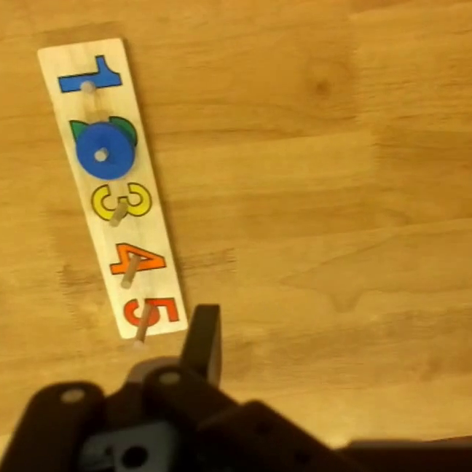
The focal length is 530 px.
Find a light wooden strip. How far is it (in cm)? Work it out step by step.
Position in the image: (146, 232)
Edge pixels: (79, 43), (160, 334)
Span in the image = sqrt((160 - 79)**2 + (334 - 43)**2) = 302 px
Actual span ~ 21.8 cm
Depth = focal length * actual span / span in the image = 530 * 21.8 / 302 = 38.3 cm
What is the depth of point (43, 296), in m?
0.412
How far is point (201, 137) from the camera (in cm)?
37.0
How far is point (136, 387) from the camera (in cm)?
11.7
